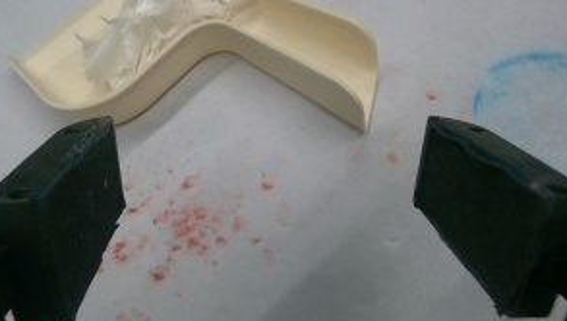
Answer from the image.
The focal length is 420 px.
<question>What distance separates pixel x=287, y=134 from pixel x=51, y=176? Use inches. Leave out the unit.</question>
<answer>4.0</answer>
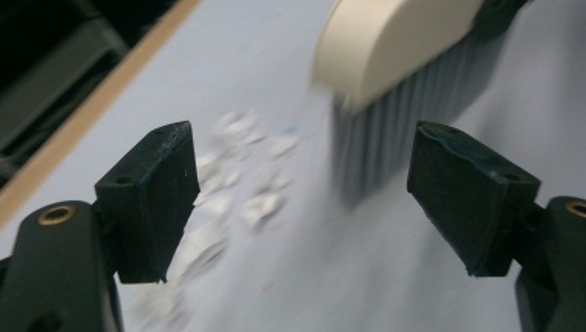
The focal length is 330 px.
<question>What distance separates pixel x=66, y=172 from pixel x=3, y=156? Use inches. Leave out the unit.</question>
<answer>53.9</answer>
